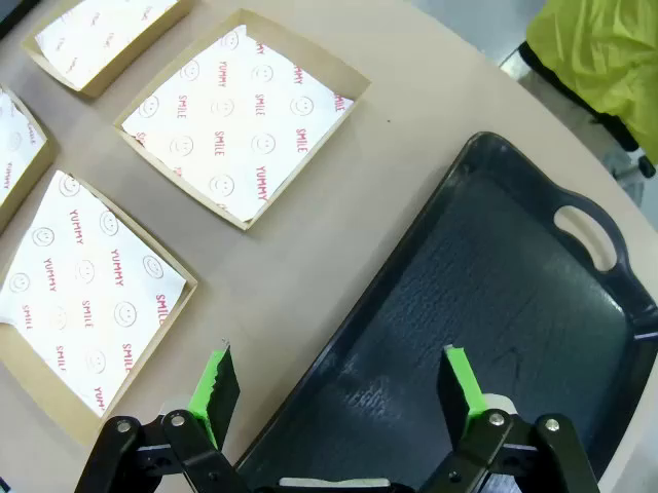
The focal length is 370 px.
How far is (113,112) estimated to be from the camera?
0.257 meters

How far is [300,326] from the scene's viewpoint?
250 millimetres

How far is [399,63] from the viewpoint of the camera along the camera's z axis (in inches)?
11.73

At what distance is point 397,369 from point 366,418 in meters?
0.041

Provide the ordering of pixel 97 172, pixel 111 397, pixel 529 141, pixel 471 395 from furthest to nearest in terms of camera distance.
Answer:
pixel 529 141 > pixel 97 172 > pixel 111 397 > pixel 471 395

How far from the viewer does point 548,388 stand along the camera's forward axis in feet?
0.859

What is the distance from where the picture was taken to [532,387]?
10.22 inches

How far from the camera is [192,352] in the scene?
237mm

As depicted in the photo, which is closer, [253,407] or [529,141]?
[253,407]

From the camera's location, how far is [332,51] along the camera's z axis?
0.291m

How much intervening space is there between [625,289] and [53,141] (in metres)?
0.536

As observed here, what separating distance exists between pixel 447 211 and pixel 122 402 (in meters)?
0.279

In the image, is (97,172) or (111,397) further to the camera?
(97,172)

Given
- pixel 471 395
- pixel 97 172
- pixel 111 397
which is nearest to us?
pixel 471 395

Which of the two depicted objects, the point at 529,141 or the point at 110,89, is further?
the point at 529,141

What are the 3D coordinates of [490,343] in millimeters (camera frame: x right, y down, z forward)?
(122, 68, 261)

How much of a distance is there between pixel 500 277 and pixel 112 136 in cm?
32.7

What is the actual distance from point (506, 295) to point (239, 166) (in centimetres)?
22.6

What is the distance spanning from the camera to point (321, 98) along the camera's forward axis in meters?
0.280

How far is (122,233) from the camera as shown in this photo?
0.743 feet

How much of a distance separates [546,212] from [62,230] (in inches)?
14.93

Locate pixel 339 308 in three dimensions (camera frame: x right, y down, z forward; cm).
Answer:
(0.7, 3.7, 25.6)

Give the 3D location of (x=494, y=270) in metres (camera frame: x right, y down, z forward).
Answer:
(0.127, 0.012, 0.271)
